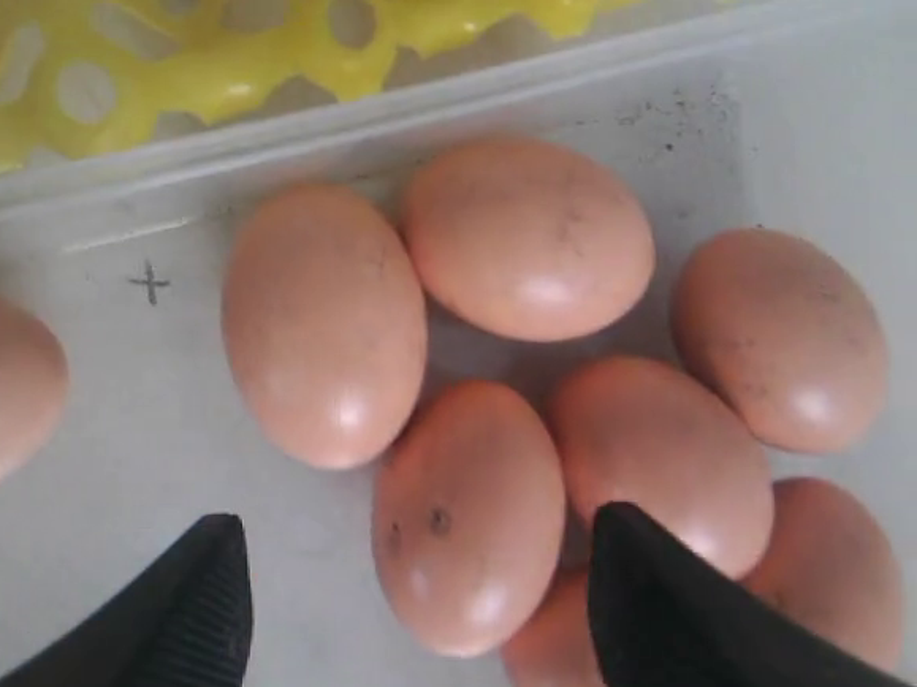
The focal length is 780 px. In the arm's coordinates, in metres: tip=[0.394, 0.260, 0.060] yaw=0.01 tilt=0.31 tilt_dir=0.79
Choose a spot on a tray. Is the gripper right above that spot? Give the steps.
Tray: at (220, 65)
Where the gripper would land: (366, 485)
Gap right in the image ≈ -0.028 m
Gap up in the image ≈ 0.081 m
Image right, in the arm's axes = (cos(yaw), sin(yaw)) = (cos(0.01), sin(0.01)) = (1.000, 0.010)
Image up, in the arm's axes = (-sin(yaw), cos(yaw)) = (-0.010, 1.000)
Move = gap right · image right + gap up · image up = -0.028 · (1.000, 0.010) + 0.081 · (-0.010, 1.000) = (-0.029, 0.081) m
Target = tip + move = (0.394, 0.260) + (-0.029, 0.081) = (0.365, 0.341) m
Length of the move = √((-0.029)² + 0.081²) = 0.086 m
Lined up (within 0.02 m)? 0.086 ≥ 0.02, so no
